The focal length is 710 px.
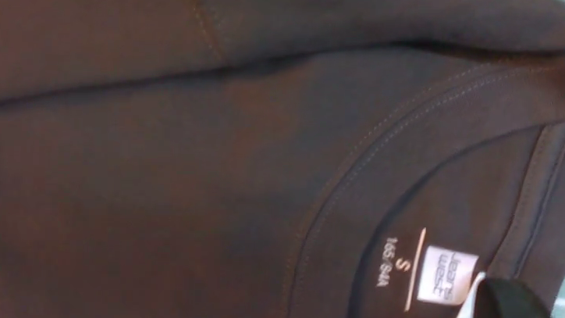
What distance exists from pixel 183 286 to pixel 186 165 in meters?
0.031

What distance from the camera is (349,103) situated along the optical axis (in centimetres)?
17.8

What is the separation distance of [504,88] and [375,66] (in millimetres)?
33

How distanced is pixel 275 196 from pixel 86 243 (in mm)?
49

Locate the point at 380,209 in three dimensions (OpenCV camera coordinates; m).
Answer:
(0.025, 0.013, 0.182)

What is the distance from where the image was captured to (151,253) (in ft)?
0.592

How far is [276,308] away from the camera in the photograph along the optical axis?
18.4cm

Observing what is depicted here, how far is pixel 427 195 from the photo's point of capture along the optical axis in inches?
7.16

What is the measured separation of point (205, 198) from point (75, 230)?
3.3 centimetres

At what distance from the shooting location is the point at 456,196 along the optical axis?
18.2 centimetres

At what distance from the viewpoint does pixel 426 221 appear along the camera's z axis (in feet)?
0.599

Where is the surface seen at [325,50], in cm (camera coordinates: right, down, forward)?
(1.1, -2.8, 17.9)

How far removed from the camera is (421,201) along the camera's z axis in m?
0.182

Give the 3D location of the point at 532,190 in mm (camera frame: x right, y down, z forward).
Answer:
(65, 8, 183)

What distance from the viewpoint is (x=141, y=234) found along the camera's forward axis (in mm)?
179

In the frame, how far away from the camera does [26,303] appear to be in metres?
0.180

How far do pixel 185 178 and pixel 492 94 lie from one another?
80 mm
